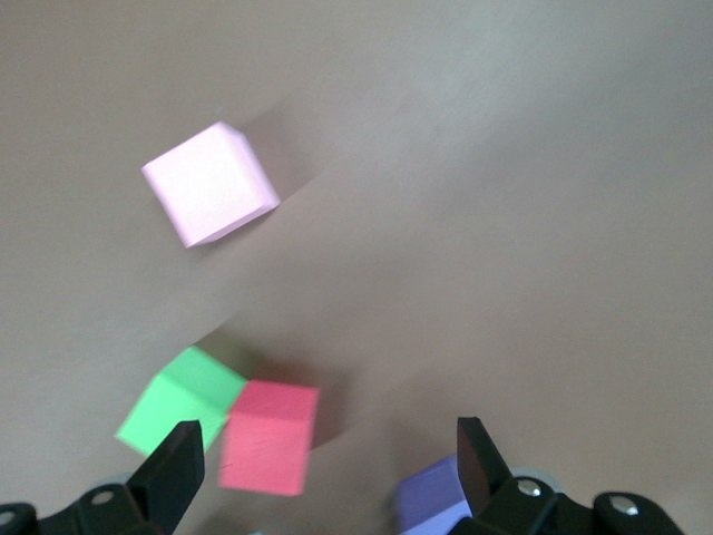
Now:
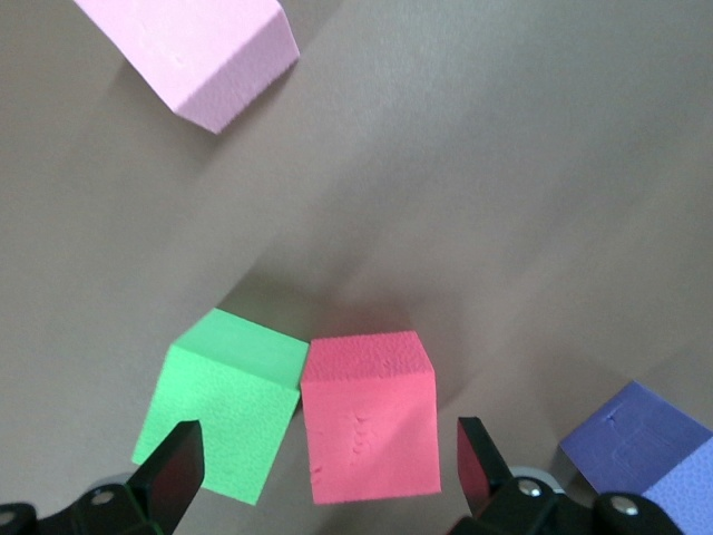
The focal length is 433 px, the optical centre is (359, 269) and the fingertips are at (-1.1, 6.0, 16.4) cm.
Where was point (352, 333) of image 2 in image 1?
[277, 381]
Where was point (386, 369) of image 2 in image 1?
[283, 413]
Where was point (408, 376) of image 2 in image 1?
[295, 421]
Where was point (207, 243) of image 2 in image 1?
[195, 304]
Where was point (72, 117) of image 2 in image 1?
[121, 214]
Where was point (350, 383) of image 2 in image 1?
[259, 418]
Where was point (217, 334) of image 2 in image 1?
[188, 366]
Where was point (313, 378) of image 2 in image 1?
[239, 408]
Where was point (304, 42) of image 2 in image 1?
[286, 196]
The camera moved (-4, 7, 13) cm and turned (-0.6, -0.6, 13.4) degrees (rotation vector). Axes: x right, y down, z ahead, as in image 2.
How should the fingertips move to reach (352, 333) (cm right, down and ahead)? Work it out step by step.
Same point in image 1: (277, 381)
Lens distortion: small
Corrected for the turn = (277, 381) rotated by (0.6, 0.6, -13.4) degrees = (309, 391)
Parallax in y = 391 − 333 = 58 px
Pixels from centre = 391 − 269 = 122 px
Depth = (focal length × move down − pixels from centre × move ahead) ÷ parallax = (433 × 7 − 122 × 13) ÷ 58 = (3031 − 1586) ÷ 58 = 1445 ÷ 58 = 24.9 cm
Right of the camera = (x − centre x) × depth ÷ focal length = (352 − 359) × 24.9 ÷ 433 = -0.4 cm
Down from the camera = (y − centre y) × depth ÷ focal length = (333 − 269) × 24.9 ÷ 433 = 3.7 cm
Offset = (right, down, depth) − fingertips = (-0.4, 3.7, 24.9) − (-1.1, 6.0, 16.4) = (0.7, -2.3, 8.5) cm
Between the fingers? no
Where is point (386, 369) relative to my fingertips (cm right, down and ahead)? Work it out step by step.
Same point in image 1: (283, 413)
Lens distortion: small
Corrected for the turn = (283, 413) rotated by (0.6, 0.6, -13.4) degrees = (323, 421)
Parallax in x = 323 − 386 = -63 px
Pixels from centre = 323 − 359 = -36 px
Depth = (focal length × move right − pixels from centre × move ahead) ÷ parallax = (433 × (-4) − (-36) × 13) ÷ (-63) = (-1732 − (-468)) ÷ (-63) = -1264 ÷ (-63) = 20.1 cm
Right of the camera = (x − centre x) × depth ÷ focal length = (386 − 359) × 20.1 ÷ 433 = 1.3 cm
Down from the camera = (y − centre y) × depth ÷ focal length = (369 − 269) × 20.1 ÷ 433 = 4.6 cm
Offset = (right, down, depth) − fingertips = (1.3, 4.6, 20.1) − (-1.1, 6.0, 16.4) = (2.4, -1.4, 3.7) cm
Between the fingers? no
